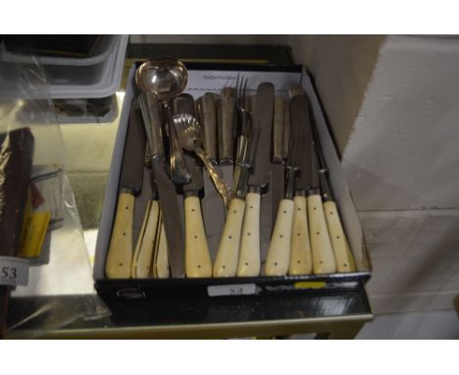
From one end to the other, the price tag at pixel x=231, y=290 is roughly 1.9 in.
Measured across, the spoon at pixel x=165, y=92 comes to 2.0 in.
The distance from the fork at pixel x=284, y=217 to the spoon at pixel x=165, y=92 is 8.6 in.
